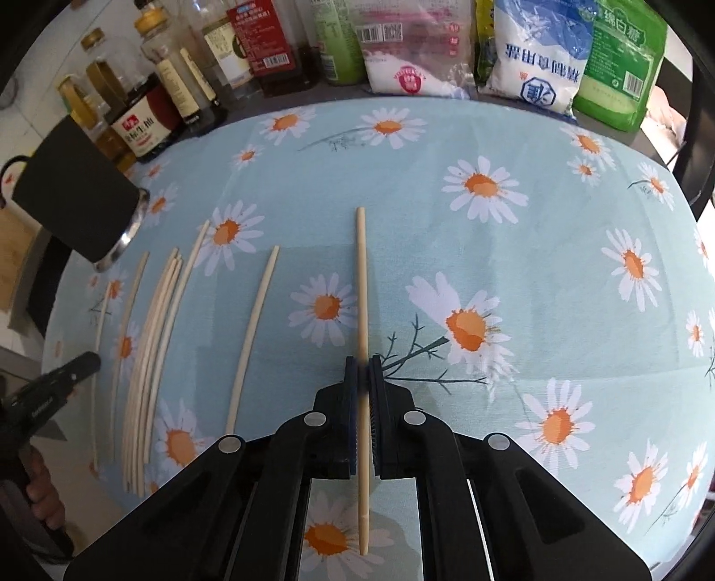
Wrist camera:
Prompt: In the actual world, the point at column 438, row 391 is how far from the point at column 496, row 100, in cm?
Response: 27.4 centimeters

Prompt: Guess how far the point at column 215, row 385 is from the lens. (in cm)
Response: 14.3 centimeters

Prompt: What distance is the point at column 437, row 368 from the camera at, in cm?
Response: 12.7 centimeters

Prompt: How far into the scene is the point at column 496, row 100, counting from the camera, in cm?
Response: 19.8 centimeters

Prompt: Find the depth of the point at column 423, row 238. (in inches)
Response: 6.1 inches

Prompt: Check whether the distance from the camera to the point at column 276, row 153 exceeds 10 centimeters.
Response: Yes

